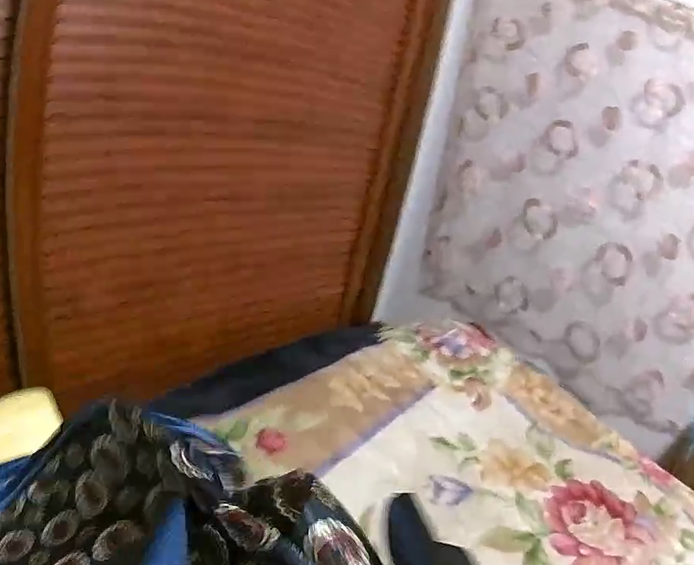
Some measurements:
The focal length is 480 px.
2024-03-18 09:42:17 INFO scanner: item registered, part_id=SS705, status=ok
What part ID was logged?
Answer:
The logged part ID is SS705.
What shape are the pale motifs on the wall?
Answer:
Many of them are ring-shaped, like small wreaths.
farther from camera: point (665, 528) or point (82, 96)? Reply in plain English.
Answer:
My answer is point (665, 528).
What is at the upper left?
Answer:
It is a brown wooden panel with horizontal slats, like a louvered door.
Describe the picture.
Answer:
A bed with a floral cover stands beside a brown slatted wooden door and a patterned pale wall, with dark patterned fabric in the foreground.
